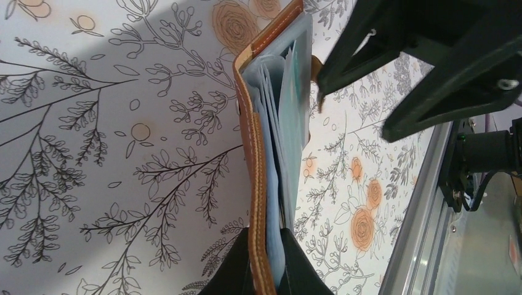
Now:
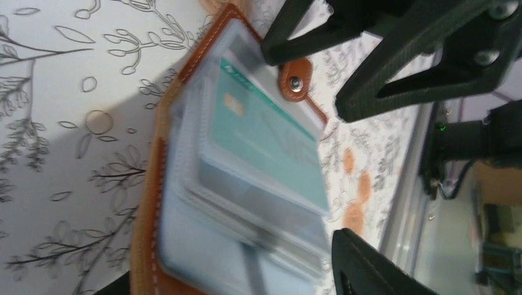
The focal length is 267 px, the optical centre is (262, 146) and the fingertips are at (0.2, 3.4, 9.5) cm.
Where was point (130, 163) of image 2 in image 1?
[162, 163]
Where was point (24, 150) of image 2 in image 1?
[92, 151]
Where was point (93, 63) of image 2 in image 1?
[138, 89]
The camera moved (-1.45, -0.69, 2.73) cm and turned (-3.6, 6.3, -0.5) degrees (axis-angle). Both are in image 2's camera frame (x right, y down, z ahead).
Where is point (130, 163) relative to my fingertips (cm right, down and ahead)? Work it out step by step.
In image 1: (162, 163)
Lens distortion: small
With the camera's turn undone = (162, 163) rotated by (3.6, -6.3, 0.5) degrees = (127, 146)
Parallax in y = 146 - 163 = -17 px
Pixels from centre = 146 - 146 = 0 px
Depth = (focal length × move down - pixels from centre × move ahead) / parallax = (267 × (-0.69) - 0 × 2.73) / (-17) = (-184.23 - 0) / (-17) = -184.23 / (-17) = 10.8 cm
Right of the camera = (x - centre x) × depth / focal length = (130 - 262) × 10.8 / 267 = -5.3 cm
Down from the camera = (y - centre y) × depth / focal length = (163 - 146) × 10.8 / 267 = 0.7 cm
Offset = (right, down, depth) - fingertips = (-5.3, 0.7, 10.8) - (0.2, 3.4, 9.5) = (-5.5, -2.7, 1.3) cm
If I closed now, would that point be between the fingertips? no
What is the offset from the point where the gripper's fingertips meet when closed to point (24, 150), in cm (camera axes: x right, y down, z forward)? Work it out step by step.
In image 1: (92, 151)
Lens distortion: small
With the camera's turn undone = (92, 151) rotated by (3.6, -6.3, 0.5) degrees = (47, 132)
Parallax in x = 47 - 24 = 23 px
Pixels from centre = 47 - 262 = -215 px
Depth = (focal length × move right - pixels from centre × move ahead) / parallax = (267 × (-1.45) - (-215) × 2.73) / 23 = (-387.15 - (-586.95)) / 23 = 199.8 / 23 = 8.7 cm
Right of the camera = (x - centre x) × depth / focal length = (24 - 262) × 8.7 / 267 = -7.8 cm
Down from the camera = (y - centre y) × depth / focal length = (150 - 146) × 8.7 / 267 = 0.1 cm
Offset = (right, down, depth) - fingertips = (-7.8, 0.1, 8.7) - (0.2, 3.4, 9.5) = (-8.0, -3.3, -0.8) cm
If I closed now, would that point be between the fingertips? no
